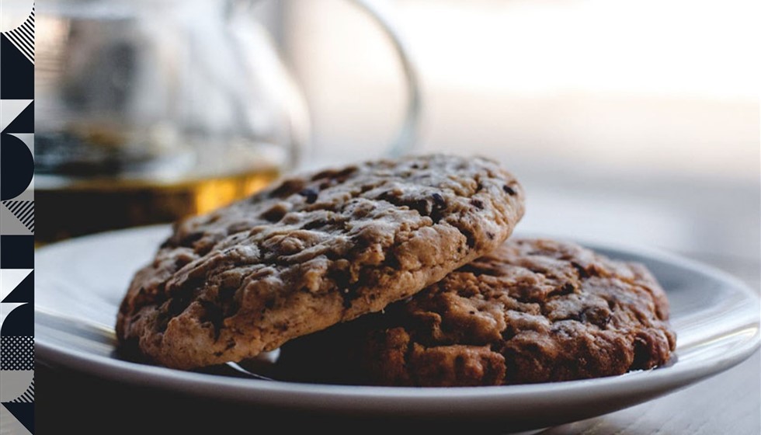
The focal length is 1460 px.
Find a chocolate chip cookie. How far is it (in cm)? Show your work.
Position in the image: (312, 257)
Opposite edges: (116, 325), (517, 182)
Size in pixels = sqrt((517 - 116)^2 + (325 - 182)^2) = 426 px
Physical size ≈ 8.3 cm
Distance from the camera = focal length * physical size / size in pixels = 1460 * 8.3 / 426 = 28.4 cm
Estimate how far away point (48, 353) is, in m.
0.273
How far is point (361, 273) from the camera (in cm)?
27.0
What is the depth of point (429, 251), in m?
0.275
